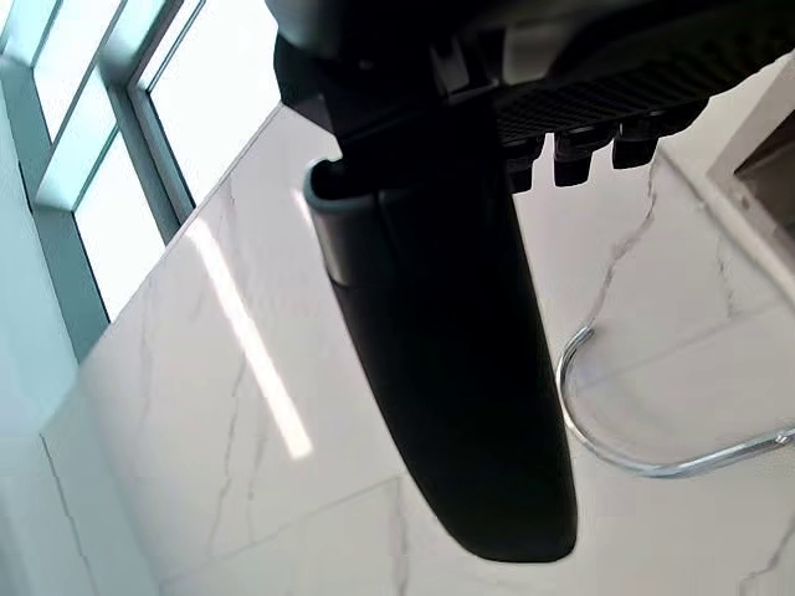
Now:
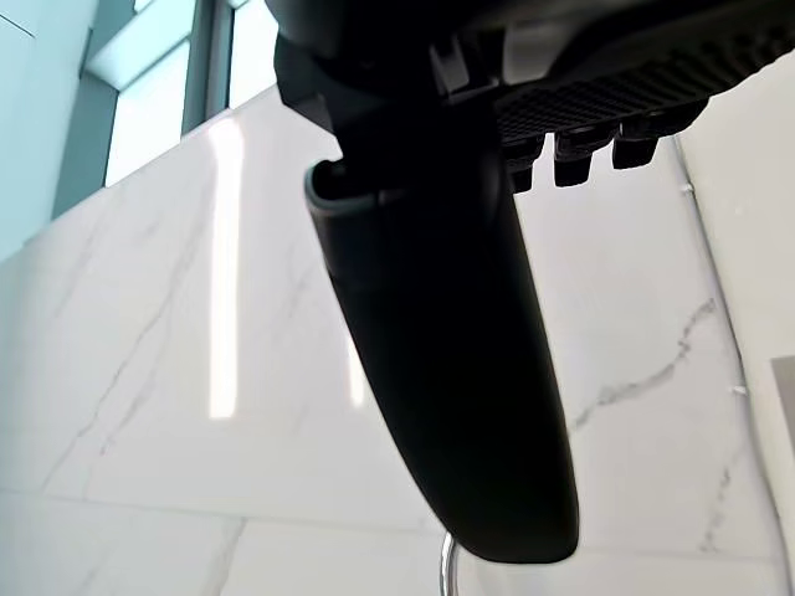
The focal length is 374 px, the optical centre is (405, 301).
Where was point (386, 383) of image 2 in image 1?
on the gripper
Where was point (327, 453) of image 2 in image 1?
hidden
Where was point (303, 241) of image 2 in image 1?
hidden
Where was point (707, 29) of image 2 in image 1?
on the gripper
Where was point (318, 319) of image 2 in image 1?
hidden
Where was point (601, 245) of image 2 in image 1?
hidden
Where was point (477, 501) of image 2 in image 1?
on the gripper
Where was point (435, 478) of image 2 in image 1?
on the gripper
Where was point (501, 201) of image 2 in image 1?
on the gripper
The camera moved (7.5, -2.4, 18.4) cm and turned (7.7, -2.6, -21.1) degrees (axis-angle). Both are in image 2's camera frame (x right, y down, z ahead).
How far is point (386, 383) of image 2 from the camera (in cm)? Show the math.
Match in image 1: it moves with the camera, so can't triangulate
Depth by eye: about 5.6 cm
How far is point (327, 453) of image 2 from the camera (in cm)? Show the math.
Match in image 1: hidden, so can't triangulate
Depth by eye: about 47.7 cm
